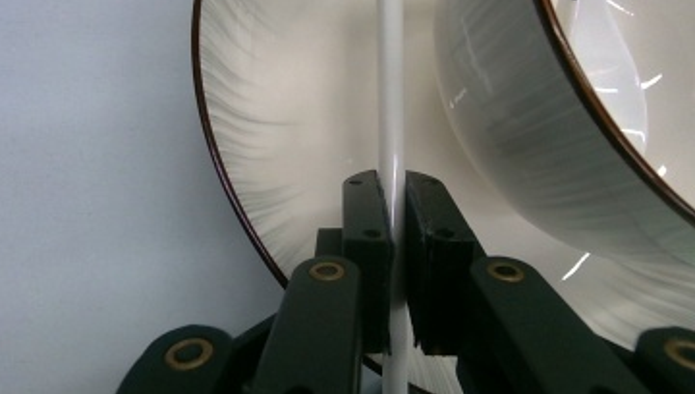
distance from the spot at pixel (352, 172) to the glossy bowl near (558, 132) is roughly 0.064 m
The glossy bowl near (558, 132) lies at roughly 0.072 m from the camera.
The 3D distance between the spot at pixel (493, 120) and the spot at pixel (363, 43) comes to 0.065 m.
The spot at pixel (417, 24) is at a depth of 0.141 m.
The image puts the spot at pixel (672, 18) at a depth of 0.127 m.
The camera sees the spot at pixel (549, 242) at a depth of 0.139 m.
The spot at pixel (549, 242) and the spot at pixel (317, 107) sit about 0.088 m from each other.
